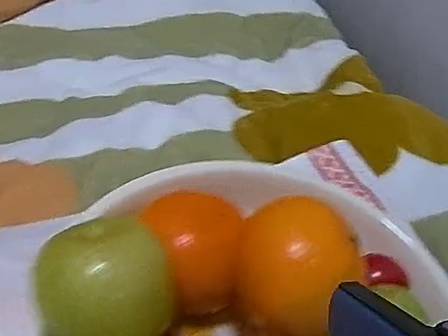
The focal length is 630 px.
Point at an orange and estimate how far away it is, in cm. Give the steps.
Position in the image: (300, 249)
Opposite edges: (285, 335), (313, 199)
Span in the image = √((313 - 285)² + (335 - 199)²) = 139 px
True span ≈ 5.3 cm
Depth = focal length × true span / span in the image = 630 × 5.3 / 139 = 24.0 cm
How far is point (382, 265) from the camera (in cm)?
28.0
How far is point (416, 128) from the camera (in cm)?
53.2
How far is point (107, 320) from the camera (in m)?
0.217
